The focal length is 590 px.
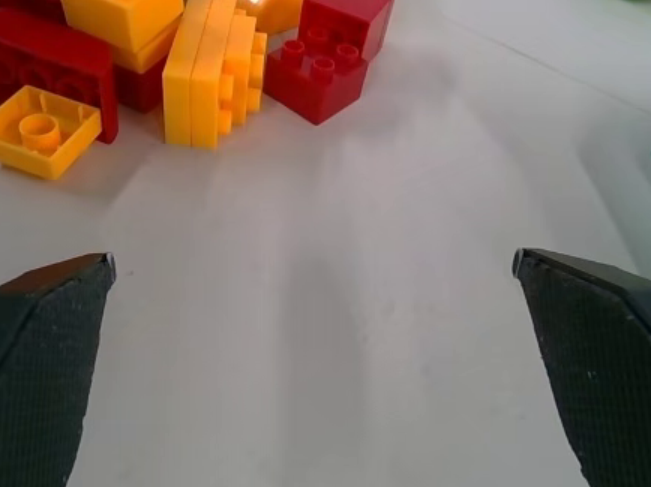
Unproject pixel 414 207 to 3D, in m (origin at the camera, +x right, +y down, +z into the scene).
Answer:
(0.031, -0.013, 0.210)

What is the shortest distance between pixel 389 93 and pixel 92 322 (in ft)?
0.60

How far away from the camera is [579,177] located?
235 mm

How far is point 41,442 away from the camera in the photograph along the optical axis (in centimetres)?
7.1

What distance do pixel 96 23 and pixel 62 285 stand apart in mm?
136

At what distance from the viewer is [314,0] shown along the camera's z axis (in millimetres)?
222

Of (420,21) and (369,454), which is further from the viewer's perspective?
(420,21)

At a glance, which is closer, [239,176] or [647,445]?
[647,445]

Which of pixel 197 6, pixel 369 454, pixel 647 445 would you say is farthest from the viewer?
pixel 197 6

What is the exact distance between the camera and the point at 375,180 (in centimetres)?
21.5

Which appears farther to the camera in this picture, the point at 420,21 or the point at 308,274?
the point at 420,21

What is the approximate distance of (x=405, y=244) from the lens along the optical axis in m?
0.20

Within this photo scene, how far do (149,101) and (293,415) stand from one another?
0.407 feet

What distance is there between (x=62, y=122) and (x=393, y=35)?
0.512ft

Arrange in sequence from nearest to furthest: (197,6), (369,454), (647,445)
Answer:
(647,445) → (369,454) → (197,6)

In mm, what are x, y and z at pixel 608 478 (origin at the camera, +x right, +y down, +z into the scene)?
(36, 30, 78)

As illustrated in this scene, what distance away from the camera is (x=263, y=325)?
0.17 m

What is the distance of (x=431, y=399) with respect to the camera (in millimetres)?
165

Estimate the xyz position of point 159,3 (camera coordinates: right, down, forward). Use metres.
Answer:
(-0.055, -0.079, 0.190)

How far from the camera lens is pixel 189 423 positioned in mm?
149

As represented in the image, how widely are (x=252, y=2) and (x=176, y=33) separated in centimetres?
4.9

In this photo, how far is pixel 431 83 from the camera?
0.841 feet

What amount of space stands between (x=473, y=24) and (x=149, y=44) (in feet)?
0.56
